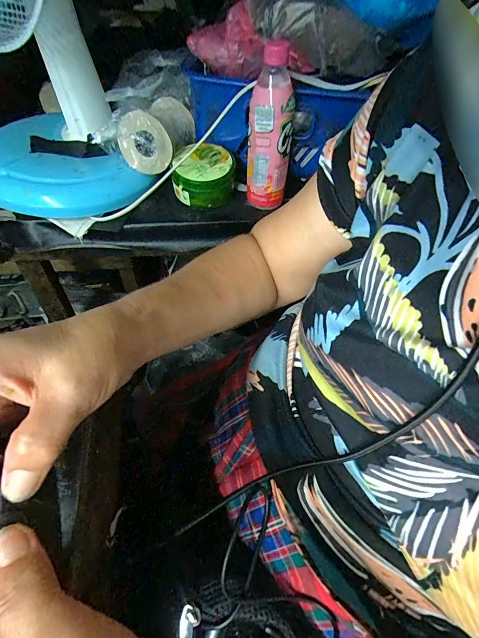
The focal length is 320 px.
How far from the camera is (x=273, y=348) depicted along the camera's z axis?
1.017ft

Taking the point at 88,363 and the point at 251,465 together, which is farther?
the point at 251,465

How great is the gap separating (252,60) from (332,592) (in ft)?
2.08

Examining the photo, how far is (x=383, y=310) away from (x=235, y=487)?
206 millimetres

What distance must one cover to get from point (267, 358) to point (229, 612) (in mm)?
191

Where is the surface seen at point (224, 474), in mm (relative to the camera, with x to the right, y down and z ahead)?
(-14, 147, 304)

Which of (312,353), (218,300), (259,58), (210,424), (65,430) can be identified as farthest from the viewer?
(259,58)

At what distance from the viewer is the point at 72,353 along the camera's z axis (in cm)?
16.2

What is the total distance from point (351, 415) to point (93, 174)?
1.663ft

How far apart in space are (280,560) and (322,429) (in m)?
0.11

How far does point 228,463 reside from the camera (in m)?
0.30

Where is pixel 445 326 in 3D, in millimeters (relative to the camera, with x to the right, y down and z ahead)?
(114, 4, 178)

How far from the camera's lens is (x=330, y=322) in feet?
0.71

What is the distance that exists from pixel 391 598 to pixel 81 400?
242mm

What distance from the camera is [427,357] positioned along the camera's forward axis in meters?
0.17

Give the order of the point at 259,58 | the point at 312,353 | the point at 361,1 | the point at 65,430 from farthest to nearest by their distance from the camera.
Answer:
1. the point at 259,58
2. the point at 361,1
3. the point at 312,353
4. the point at 65,430

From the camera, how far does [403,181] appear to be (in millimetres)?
193

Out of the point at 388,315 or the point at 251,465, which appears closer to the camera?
the point at 388,315

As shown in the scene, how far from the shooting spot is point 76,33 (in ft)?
1.47

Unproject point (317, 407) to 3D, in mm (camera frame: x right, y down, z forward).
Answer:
(61, 69, 252)

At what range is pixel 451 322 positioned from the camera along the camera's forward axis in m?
0.18

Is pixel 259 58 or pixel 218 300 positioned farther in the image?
pixel 259 58

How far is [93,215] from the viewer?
1.641 ft
